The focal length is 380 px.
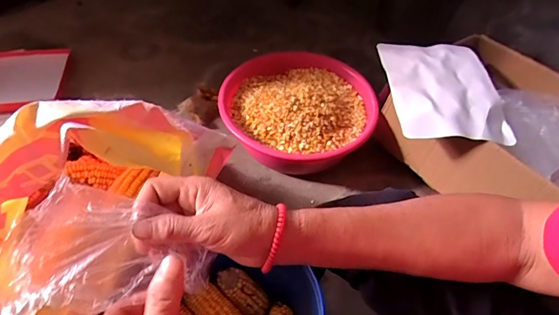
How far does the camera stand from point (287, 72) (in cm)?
102.7

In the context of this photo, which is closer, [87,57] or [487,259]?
[487,259]

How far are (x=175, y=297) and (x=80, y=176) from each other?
1.196ft

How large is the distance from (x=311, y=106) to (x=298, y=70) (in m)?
0.20

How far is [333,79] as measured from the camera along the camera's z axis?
39.02 inches

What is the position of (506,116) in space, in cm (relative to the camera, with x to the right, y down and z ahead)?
(46.3, -8.3, 77.5)

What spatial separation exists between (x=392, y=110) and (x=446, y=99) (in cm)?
11.2

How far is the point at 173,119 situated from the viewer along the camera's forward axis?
15.71 inches

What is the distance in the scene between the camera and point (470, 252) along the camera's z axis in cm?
31.0

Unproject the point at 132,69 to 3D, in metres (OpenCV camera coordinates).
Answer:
(-0.443, -0.266, 1.143)

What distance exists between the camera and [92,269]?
26.6cm

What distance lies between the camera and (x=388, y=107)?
2.765 ft

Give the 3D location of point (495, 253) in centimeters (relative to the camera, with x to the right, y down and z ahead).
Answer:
(17.6, 7.8, 30.9)

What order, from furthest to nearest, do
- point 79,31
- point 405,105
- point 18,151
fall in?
point 79,31, point 405,105, point 18,151

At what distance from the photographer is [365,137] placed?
0.85 meters

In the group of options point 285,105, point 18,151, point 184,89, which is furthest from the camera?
point 184,89

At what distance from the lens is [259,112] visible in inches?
34.30

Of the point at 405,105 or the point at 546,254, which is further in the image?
the point at 405,105

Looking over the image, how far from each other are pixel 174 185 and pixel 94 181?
0.949ft

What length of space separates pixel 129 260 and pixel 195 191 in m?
0.07

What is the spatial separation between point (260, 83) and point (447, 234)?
725mm

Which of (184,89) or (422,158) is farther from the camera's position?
(184,89)

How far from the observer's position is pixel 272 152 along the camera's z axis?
2.587ft
